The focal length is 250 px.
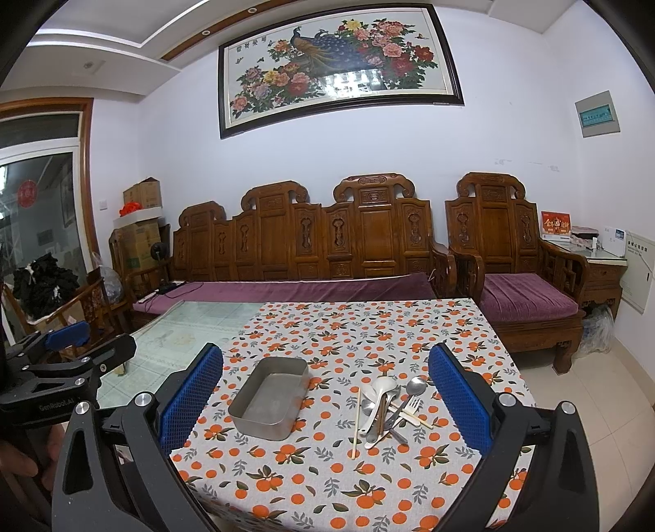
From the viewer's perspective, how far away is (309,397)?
0.510 meters

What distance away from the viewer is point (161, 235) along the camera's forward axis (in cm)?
201.5

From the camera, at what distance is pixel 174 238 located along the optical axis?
1.982m

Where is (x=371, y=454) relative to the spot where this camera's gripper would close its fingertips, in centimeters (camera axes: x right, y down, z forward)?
(7.8, 27.0, 22.1)

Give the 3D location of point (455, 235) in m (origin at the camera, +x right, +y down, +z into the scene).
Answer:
(0.814, -0.256, 1.422)

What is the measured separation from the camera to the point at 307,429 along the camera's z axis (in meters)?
0.421

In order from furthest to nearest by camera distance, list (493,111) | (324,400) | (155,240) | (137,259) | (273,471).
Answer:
(155,240), (137,259), (493,111), (324,400), (273,471)

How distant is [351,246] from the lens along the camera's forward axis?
62.61 inches

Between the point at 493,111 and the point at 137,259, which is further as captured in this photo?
the point at 137,259

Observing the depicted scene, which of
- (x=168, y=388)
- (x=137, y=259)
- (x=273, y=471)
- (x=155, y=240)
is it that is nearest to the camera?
(x=168, y=388)

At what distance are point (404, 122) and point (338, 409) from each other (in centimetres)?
162.6

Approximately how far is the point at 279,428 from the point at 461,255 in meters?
1.029

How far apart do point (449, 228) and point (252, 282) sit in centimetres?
136.2

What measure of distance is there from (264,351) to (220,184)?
1599 millimetres

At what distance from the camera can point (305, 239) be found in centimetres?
166.9

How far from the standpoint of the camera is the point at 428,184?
56.91 inches

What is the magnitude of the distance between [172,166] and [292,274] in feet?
5.166

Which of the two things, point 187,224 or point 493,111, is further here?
point 187,224

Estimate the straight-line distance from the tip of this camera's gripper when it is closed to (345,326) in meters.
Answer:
0.688

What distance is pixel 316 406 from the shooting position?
48.1cm

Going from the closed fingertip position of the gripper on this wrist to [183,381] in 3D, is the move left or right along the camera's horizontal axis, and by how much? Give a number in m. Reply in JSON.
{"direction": "left", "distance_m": 0.058}

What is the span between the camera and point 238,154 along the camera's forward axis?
1696 mm

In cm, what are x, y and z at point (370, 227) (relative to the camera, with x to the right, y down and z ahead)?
(28.1, -30.8, 155.3)

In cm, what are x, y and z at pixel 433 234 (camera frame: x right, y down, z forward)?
(70.1, -27.1, 152.4)

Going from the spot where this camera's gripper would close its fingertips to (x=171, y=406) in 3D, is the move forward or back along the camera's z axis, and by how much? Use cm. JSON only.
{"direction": "back", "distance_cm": 6.0}

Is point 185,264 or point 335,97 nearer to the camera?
point 335,97

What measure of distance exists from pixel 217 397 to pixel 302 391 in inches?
8.53
